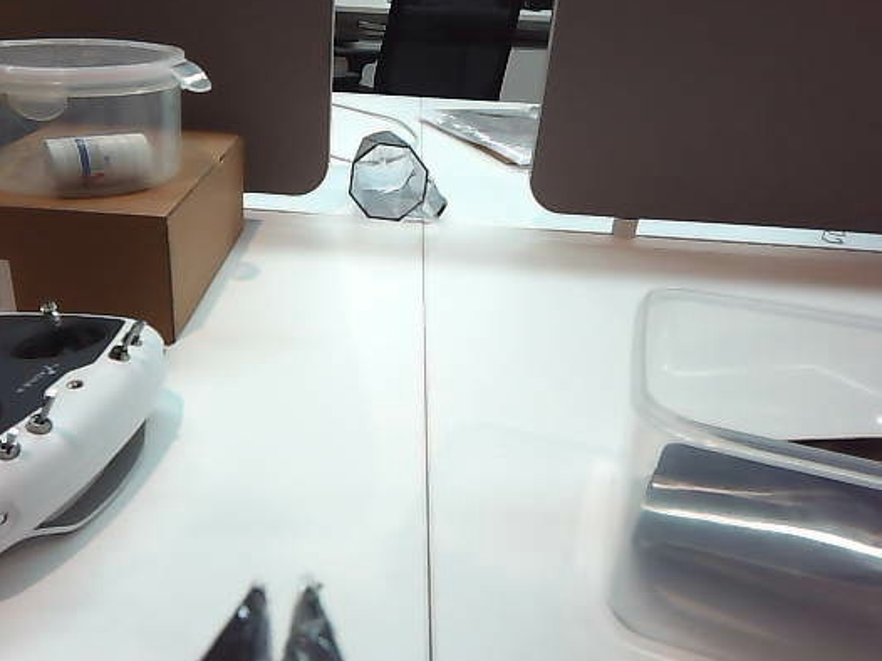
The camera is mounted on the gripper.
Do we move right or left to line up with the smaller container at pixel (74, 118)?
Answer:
left
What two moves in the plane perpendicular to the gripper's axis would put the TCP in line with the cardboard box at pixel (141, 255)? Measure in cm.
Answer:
left: 13.1 and down: 12.1
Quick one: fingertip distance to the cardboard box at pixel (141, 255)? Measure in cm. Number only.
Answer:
41.0
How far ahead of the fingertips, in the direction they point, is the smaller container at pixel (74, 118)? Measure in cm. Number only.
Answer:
40.4
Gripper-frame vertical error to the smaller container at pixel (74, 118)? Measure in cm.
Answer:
down: 4.4
